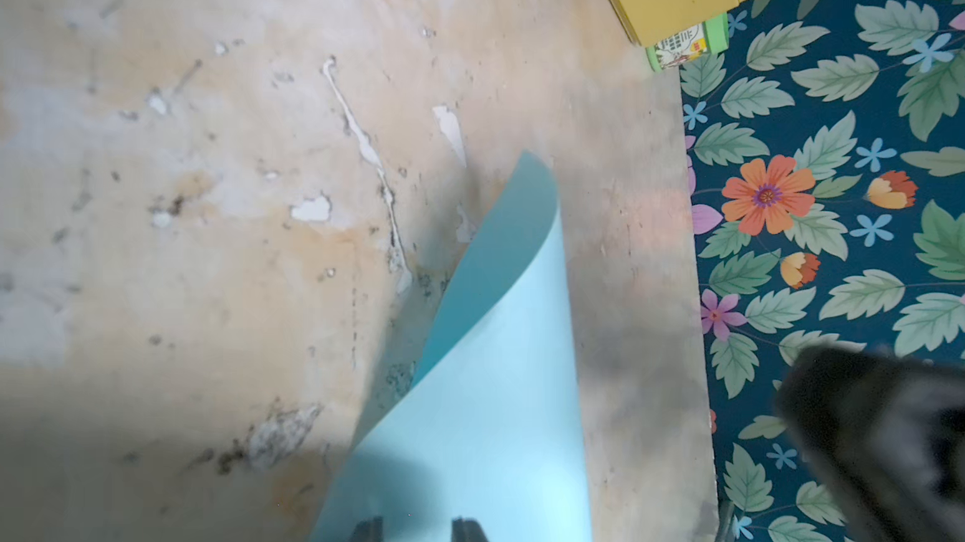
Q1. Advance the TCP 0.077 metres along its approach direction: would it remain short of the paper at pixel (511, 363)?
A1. no

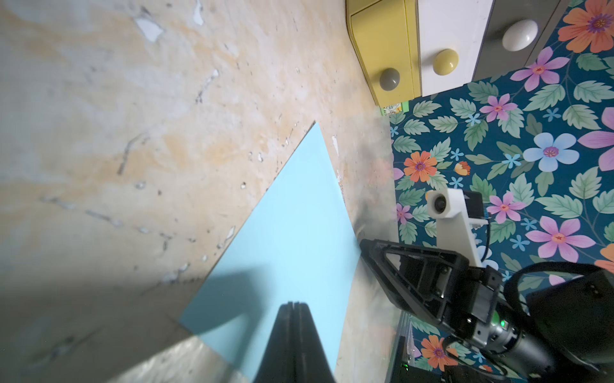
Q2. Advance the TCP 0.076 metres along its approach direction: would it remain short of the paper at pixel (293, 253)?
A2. no

